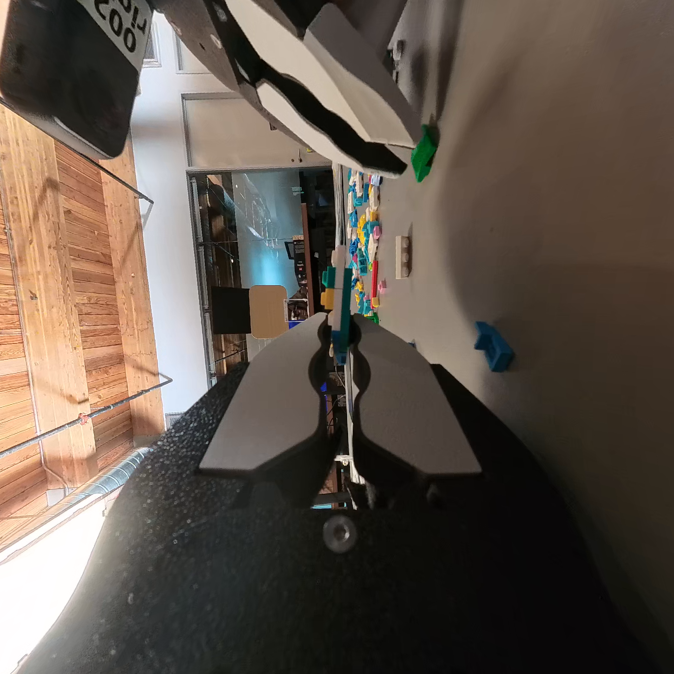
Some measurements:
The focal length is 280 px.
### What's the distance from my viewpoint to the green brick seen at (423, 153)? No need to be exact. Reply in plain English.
Along the camera's viewing axis, the green brick seen at (423, 153) is 0.13 m out.

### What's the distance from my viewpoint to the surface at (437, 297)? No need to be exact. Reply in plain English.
Along the camera's viewing axis, the surface at (437, 297) is 0.13 m out.

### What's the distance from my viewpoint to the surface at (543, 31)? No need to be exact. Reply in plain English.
Along the camera's viewing axis, the surface at (543, 31) is 0.06 m out.

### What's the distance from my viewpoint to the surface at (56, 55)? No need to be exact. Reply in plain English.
Along the camera's viewing axis, the surface at (56, 55) is 0.11 m out.

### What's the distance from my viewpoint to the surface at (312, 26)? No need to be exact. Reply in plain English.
Along the camera's viewing axis, the surface at (312, 26) is 0.10 m out.

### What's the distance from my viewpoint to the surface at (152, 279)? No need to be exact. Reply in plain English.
Along the camera's viewing axis, the surface at (152, 279) is 3.85 m out.

